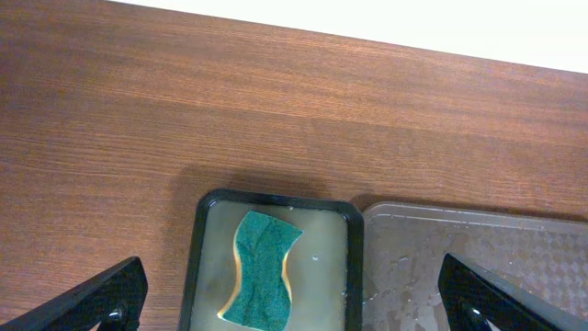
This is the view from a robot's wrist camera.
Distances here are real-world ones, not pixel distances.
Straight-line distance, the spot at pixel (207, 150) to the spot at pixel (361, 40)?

297 mm

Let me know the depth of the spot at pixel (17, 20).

389 mm

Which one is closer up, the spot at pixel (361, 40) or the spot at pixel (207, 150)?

The spot at pixel (207, 150)

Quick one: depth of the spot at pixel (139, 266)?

92 mm

